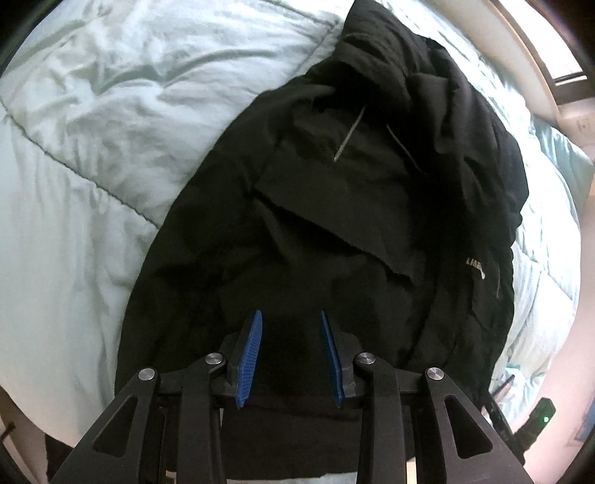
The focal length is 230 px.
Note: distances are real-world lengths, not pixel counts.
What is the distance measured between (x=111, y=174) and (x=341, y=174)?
181mm

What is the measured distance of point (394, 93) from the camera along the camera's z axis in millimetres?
167

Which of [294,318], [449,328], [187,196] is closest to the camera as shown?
[187,196]

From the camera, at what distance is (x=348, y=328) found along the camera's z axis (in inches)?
6.60

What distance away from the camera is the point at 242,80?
0.517 ft

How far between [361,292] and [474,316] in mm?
225

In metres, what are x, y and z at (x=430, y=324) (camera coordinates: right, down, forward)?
(0.149, 0.077, 0.210)

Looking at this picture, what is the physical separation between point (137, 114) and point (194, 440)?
20.7 centimetres

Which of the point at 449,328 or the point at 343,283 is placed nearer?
the point at 343,283

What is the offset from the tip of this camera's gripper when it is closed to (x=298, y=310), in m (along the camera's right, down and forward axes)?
(0.004, 0.004, 0.024)

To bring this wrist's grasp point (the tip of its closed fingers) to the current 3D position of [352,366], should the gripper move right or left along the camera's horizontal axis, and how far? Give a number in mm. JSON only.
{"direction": "right", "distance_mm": 21}

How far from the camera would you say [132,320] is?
12.0cm

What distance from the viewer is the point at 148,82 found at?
0.128 meters

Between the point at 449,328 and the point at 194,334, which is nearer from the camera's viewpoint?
the point at 194,334

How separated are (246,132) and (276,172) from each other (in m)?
0.036

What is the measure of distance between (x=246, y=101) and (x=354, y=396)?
0.207 m

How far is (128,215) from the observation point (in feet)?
0.432

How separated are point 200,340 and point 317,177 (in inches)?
5.61

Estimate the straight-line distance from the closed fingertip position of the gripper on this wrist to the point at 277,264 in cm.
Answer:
3.7

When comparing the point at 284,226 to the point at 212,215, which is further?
the point at 284,226

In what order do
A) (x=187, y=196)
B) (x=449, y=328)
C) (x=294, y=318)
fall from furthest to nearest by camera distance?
(x=449, y=328), (x=294, y=318), (x=187, y=196)

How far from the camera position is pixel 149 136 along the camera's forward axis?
0.133m

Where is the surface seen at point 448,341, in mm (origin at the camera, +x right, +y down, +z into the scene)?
(190, 109, 220)

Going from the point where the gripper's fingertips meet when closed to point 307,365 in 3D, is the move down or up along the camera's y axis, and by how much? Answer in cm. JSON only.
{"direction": "down", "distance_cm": 4.6}

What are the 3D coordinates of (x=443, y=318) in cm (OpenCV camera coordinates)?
(17.3, 7.6, 21.7)

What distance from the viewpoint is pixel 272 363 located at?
14.8 centimetres

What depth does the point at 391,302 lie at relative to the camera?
0.188m
